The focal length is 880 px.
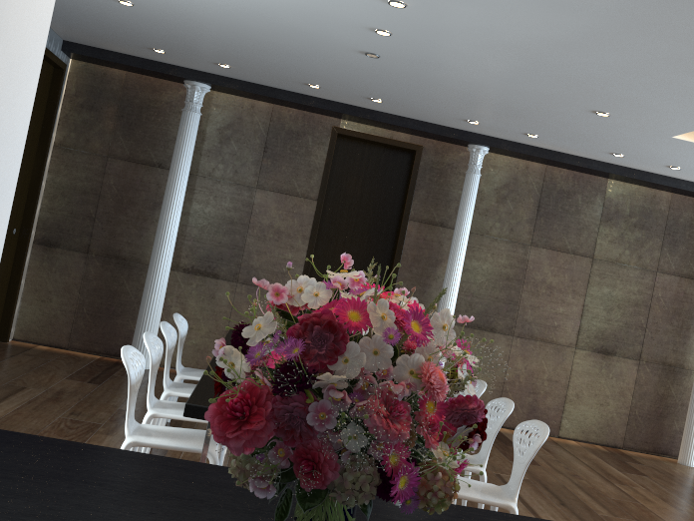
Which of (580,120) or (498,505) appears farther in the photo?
(580,120)

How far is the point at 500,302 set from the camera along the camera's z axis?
9.50m

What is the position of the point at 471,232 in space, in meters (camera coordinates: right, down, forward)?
(1.34, -0.31, 9.46)

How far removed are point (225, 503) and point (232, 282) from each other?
7.53 meters

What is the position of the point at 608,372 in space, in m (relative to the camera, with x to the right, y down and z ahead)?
(2.88, 1.24, 9.60)

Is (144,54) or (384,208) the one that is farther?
(384,208)

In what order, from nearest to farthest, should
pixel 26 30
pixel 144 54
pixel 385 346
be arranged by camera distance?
pixel 385 346
pixel 26 30
pixel 144 54

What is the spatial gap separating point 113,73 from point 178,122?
813mm

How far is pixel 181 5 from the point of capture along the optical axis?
6333mm

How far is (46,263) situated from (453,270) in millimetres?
4134

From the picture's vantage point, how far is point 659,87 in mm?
5752

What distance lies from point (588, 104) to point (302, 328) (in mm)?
5642

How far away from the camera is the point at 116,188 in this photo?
9176 millimetres

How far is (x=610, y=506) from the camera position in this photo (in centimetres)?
672

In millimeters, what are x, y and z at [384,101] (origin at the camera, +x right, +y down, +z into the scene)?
(355, -1505, 8342)

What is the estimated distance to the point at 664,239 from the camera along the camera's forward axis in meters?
9.62

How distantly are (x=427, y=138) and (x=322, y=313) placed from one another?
799 centimetres

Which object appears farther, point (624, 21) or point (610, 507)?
point (610, 507)

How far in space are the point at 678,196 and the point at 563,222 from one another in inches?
53.3

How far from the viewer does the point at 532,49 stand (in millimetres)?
5510

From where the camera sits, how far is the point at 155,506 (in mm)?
1718

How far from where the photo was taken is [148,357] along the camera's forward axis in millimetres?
8930

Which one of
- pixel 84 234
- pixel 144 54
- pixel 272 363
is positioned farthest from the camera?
pixel 84 234
